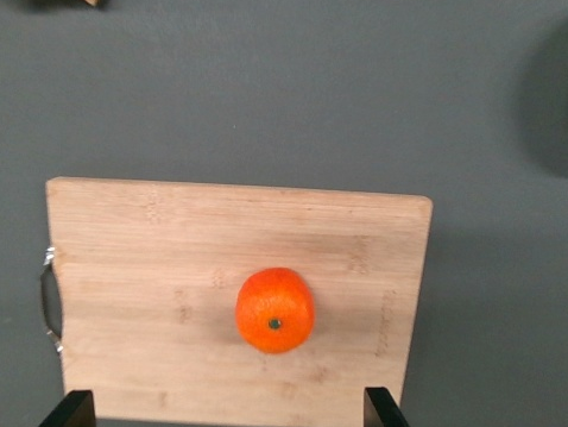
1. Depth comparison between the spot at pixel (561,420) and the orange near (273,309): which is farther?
the spot at pixel (561,420)
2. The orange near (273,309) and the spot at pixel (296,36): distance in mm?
220 millimeters
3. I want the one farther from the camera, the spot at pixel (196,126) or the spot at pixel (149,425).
the spot at pixel (149,425)
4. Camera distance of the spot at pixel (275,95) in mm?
391 millimeters
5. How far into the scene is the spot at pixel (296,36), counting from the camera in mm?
381 millimeters
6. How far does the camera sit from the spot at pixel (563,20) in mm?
387 millimeters
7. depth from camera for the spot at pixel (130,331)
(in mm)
425 millimeters
